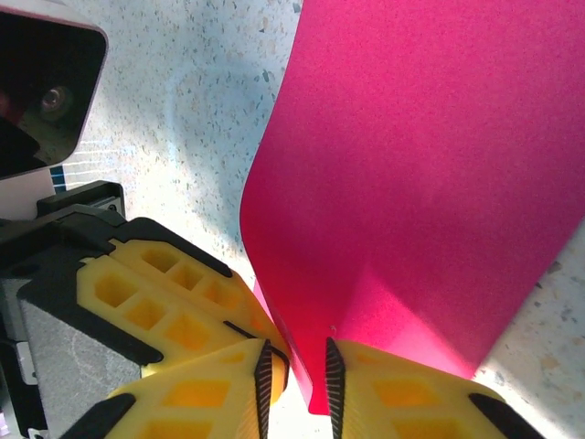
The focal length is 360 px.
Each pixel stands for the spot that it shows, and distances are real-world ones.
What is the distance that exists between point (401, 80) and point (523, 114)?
0.103ft

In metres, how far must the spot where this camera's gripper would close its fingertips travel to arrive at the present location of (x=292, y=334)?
0.065

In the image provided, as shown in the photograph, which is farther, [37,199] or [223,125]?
[223,125]

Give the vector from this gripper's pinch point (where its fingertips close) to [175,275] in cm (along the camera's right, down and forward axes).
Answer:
(-3.8, -1.8, 1.8)

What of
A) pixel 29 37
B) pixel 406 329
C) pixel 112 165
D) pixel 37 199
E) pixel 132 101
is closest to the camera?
pixel 29 37

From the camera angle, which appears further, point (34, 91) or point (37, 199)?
point (37, 199)

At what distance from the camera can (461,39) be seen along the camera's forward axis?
8.0 cm

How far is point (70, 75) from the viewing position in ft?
0.317

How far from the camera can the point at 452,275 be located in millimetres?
94

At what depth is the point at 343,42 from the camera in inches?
4.15

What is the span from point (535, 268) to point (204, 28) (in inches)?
6.33

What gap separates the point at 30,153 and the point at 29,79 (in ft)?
0.075

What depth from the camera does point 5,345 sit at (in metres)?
0.097

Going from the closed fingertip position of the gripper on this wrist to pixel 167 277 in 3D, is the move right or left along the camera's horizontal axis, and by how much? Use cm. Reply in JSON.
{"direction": "left", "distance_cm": 4.0}

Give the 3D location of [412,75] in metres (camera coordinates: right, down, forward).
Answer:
(0.030, -0.038, 0.091)

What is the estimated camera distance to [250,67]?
14.2cm

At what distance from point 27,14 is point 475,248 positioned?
116 millimetres

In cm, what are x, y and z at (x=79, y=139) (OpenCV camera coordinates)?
(-6.9, -2.7, 11.3)

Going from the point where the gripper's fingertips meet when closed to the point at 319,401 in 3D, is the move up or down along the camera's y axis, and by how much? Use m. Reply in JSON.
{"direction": "down", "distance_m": 0.042}

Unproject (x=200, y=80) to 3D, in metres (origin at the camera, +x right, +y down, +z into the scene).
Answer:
(-0.046, -0.070, 0.174)

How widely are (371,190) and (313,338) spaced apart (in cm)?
6.9

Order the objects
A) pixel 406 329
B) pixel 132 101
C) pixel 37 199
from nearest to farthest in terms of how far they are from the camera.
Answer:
pixel 406 329
pixel 37 199
pixel 132 101

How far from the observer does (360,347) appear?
8.3 centimetres

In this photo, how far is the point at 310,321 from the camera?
14.5 cm

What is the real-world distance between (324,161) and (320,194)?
1.2 centimetres

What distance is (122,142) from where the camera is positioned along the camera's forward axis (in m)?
0.295

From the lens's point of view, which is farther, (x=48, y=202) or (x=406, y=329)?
(x=48, y=202)
